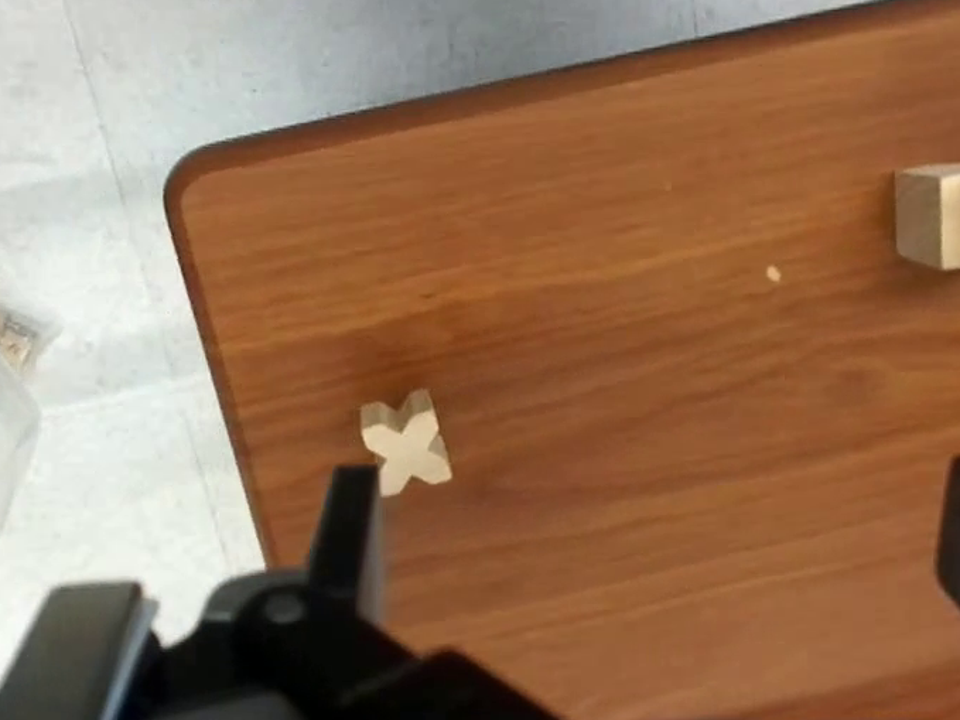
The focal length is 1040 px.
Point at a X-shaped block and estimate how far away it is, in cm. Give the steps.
Pixel: (399, 430)
Edges: (372, 452), (439, 433)
Apparent span = sqrt((439 - 372)**2 + (452 - 433)**2) = 70 px
Physical span ~ 2.2 cm
Depth = focal length * physical span / apparent span = 1040 * 2.2 / 70 = 32.7 cm
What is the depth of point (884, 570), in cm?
39.0
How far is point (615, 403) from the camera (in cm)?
35.9
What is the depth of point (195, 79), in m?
1.021
